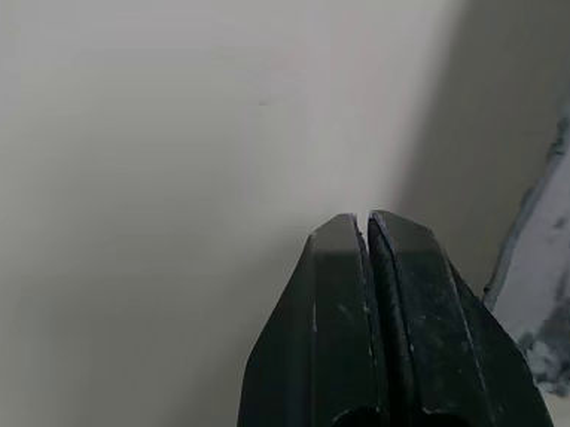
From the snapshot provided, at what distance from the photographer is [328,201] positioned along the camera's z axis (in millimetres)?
121

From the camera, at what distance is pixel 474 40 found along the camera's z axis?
0.379ft

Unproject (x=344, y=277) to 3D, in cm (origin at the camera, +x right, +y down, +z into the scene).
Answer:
(0.7, 0.8, 7.4)

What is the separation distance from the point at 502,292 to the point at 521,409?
0.032 metres

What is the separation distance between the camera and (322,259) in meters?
0.077

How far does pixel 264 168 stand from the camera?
0.127m

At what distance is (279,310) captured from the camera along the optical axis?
0.074m

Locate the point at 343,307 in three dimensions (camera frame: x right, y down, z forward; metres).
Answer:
(0.007, 0.011, 0.069)

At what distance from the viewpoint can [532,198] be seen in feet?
0.310

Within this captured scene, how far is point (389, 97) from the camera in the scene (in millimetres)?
121

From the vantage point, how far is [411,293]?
0.070 m

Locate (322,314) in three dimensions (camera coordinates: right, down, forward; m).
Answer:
(0.004, 0.012, 0.068)

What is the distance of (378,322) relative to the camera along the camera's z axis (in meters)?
0.069
